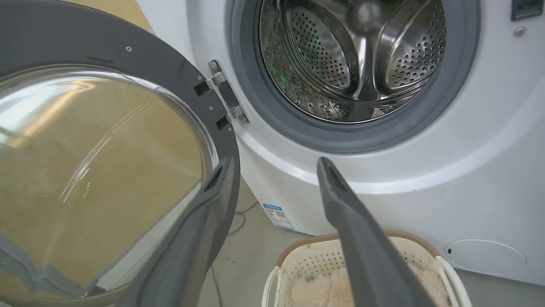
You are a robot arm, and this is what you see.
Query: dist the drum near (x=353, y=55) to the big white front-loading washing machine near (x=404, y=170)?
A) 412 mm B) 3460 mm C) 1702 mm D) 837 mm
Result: A
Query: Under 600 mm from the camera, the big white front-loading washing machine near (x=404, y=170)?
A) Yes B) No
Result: A
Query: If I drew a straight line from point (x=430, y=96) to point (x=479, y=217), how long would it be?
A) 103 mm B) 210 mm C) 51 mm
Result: B
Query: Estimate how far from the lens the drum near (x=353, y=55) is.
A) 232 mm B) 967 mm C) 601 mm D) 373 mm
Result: C
